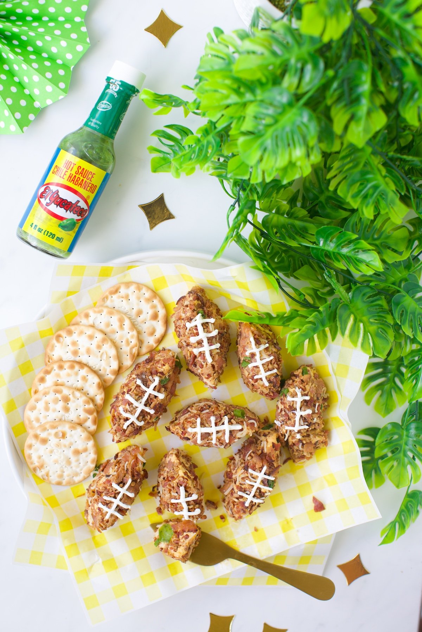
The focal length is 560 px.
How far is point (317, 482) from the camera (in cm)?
46.4
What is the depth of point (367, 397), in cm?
48.8
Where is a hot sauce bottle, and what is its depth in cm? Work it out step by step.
Pixel: (79, 169)
Edges: (39, 249), (130, 67)
Span in pixels = sqrt((130 - 39)^2 + (249 - 67)^2) = 203 px
Physical span: about 15.8 cm
Distance = focal length * physical span / span in pixels = 560 * 15.8 / 203 = 43.6 cm
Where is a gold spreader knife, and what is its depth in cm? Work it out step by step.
Pixel: (283, 573)
Edges: (152, 527), (334, 591)
Span in pixels = sqrt((334 - 152)^2 + (591 - 527)^2) = 193 px
Physical span: about 16.1 cm
Distance = focal length * physical span / span in pixels = 560 * 16.1 / 193 = 46.7 cm
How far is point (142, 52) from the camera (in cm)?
46.2
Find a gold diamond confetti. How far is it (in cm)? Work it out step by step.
Pixel: (163, 28)
Edges: (146, 31), (181, 25)
Span in pixels = sqrt((181 - 146)^2 + (31 - 25)^2) = 36 px
Physical span: about 2.9 cm
Distance = focal length * physical span / span in pixels = 560 * 2.9 / 36 = 45.1 cm
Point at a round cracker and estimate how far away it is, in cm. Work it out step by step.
Pixel: (84, 350)
Edges: (52, 337), (118, 364)
Span in pixels = sqrt((118 - 52)^2 + (364 - 337)^2) = 71 px
Physical span: about 6.0 cm
Distance = focal length * physical span / span in pixels = 560 * 6.0 / 71 = 47.3 cm
